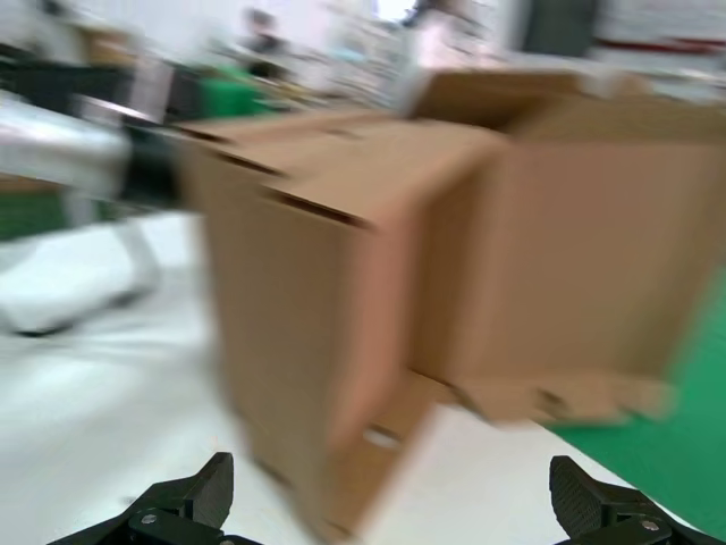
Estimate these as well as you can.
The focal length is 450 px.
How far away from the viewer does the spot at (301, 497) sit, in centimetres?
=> About 28.6 centimetres.
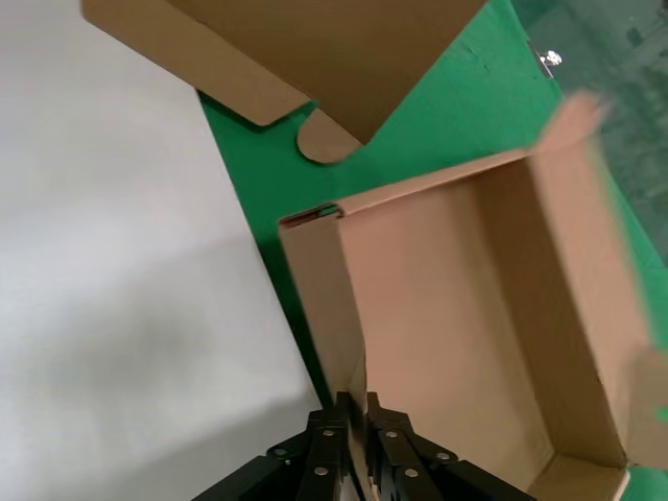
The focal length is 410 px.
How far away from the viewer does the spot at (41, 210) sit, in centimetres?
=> About 19.3 centimetres.
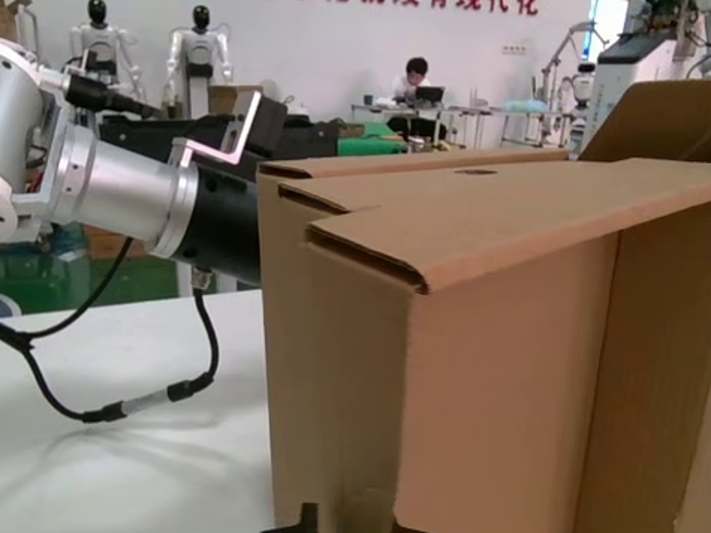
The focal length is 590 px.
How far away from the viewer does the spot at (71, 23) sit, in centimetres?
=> About 417.9 centimetres.
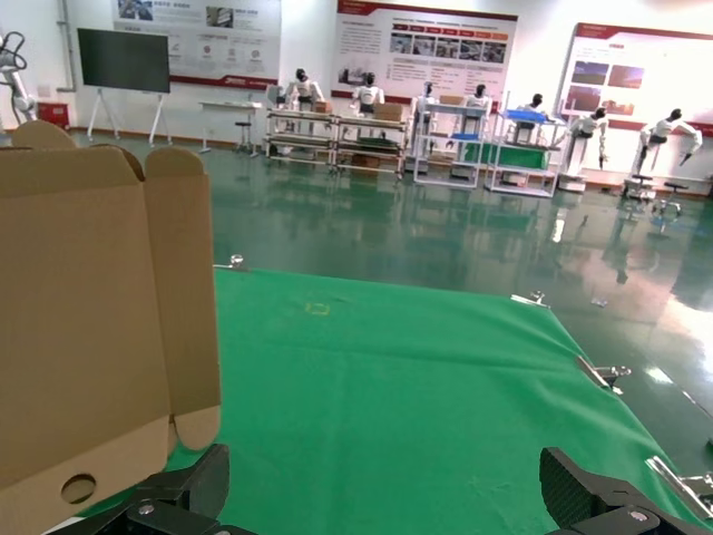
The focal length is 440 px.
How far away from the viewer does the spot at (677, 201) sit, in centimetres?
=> About 591.5 centimetres.
